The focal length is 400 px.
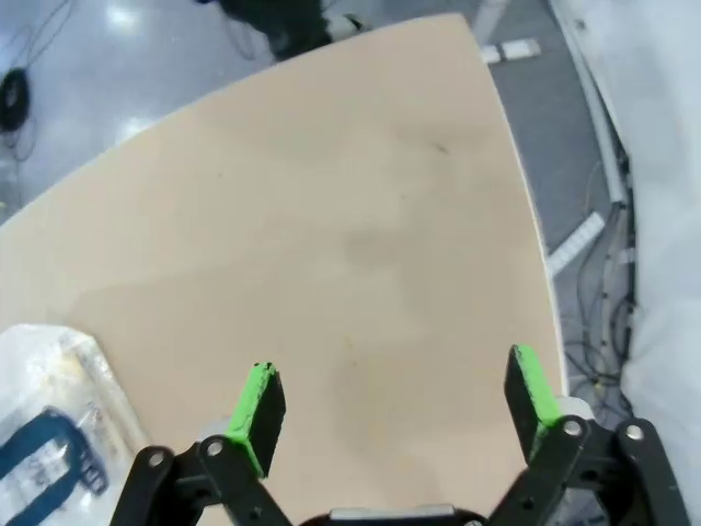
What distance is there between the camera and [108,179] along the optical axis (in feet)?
1.292

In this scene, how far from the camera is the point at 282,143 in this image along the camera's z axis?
1.215 ft

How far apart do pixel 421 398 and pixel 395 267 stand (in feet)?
0.437

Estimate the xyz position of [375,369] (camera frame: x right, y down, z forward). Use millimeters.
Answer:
(19, 97, 383)

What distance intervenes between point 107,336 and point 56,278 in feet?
0.373

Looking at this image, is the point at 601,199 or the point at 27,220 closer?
the point at 27,220

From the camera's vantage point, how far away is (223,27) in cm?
123.8

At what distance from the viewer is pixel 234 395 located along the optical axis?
0.402 m

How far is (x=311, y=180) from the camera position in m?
0.372

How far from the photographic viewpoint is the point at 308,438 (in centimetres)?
39.7

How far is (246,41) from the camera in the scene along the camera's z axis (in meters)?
1.238

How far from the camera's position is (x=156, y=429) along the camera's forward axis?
42.0 cm

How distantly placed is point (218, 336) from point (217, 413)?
9.1cm

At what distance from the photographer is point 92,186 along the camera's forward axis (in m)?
0.397

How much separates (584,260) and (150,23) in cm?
189.9

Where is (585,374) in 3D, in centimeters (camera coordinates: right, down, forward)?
(84.1, 37.7, 125.7)

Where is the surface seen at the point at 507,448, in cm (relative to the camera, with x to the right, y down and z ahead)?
(16.3, 19.1, 37.7)

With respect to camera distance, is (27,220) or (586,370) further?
(586,370)

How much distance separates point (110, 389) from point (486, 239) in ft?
1.525

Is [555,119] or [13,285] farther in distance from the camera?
[555,119]

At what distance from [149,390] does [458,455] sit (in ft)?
1.178
